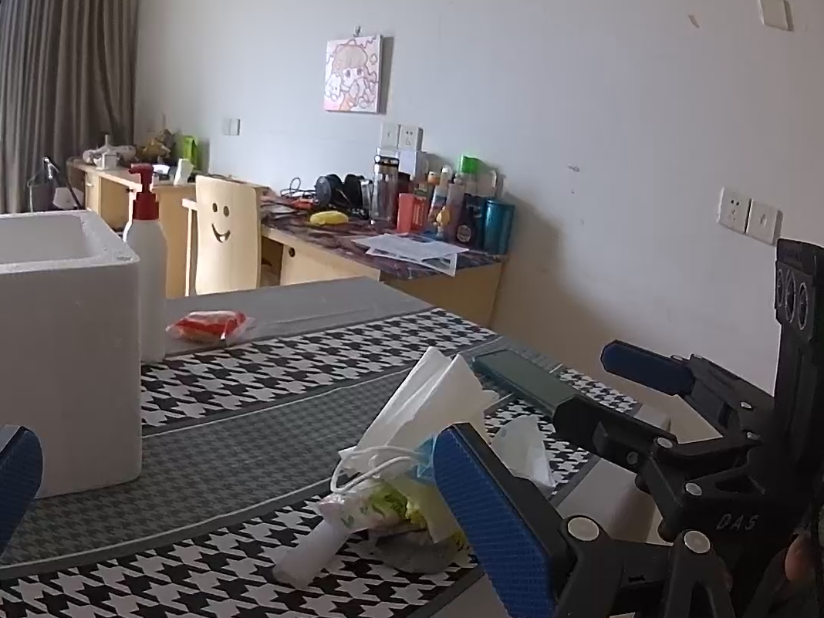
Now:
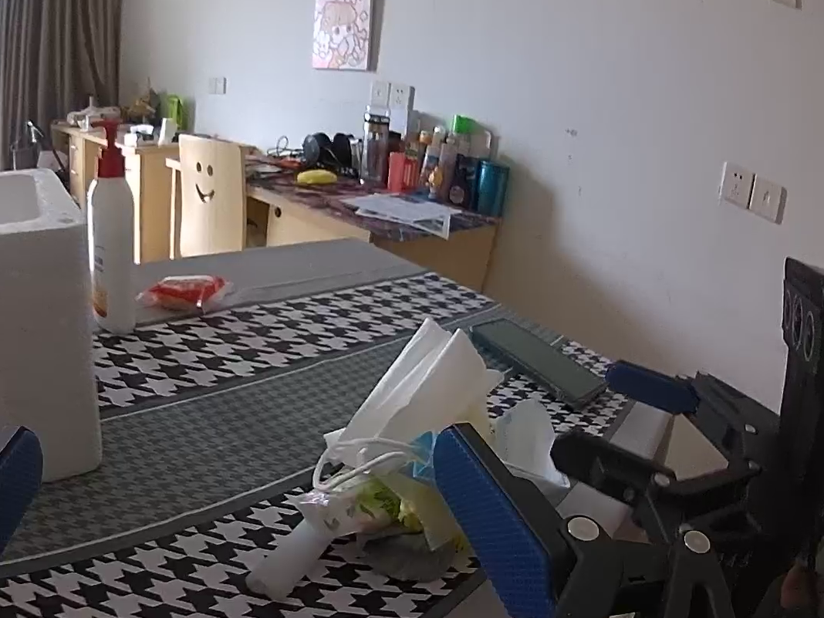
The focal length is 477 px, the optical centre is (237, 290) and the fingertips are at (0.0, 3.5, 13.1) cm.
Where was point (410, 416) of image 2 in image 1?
[414, 428]
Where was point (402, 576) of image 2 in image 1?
[409, 569]
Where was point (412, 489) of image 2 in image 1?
[416, 490]
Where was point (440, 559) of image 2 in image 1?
[443, 553]
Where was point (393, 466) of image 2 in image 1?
[400, 470]
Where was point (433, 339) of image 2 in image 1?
[435, 363]
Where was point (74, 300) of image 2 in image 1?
[127, 331]
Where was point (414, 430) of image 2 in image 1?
[418, 439]
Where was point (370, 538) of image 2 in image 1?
[381, 536]
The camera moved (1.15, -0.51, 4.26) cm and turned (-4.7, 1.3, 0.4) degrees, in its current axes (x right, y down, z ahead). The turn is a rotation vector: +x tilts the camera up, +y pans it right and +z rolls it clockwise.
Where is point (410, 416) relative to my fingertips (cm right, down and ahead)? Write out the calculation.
Same point in image 1: (414, 428)
Lens distortion: too large to triangulate
Depth ≈ 23.1 cm
Right of the camera ≈ 9.0 cm
Down from the camera ≈ 6.6 cm
From the fingertips = (right, down, depth) − fingertips = (9.0, 6.6, 23.1) − (0.0, 3.5, 13.1) = (9.0, 3.1, 10.0) cm
Is that point where the fingertips would close? no
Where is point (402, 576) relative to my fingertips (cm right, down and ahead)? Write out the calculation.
Same point in image 1: (409, 569)
Lens distortion: large, but it mostly cancels out here
Without the rotation = (409, 569) rotated by (4.7, -1.3, -0.4) degrees = (392, 516)
Shift in y = 516 − 576 = -60 px
Pixels from centre = 516 − 290 = 226 px
Depth = (focal length × move down − pixels from centre × move ahead) ÷ shift = (477 × (-0.51) − 226 × 4.26) ÷ (-60) = (-243.27 − 962.76) ÷ (-60) = -1206.03 ÷ (-60) = 20.1 cm
Right of the camera ≈ 8.5 cm
Down from the camera ≈ 14.6 cm
From the fingertips = (right, down, depth) − fingertips = (8.5, 14.6, 20.1) − (0.0, 3.5, 13.1) = (8.5, 11.1, 7.0) cm
Is that point where the fingertips would close? no
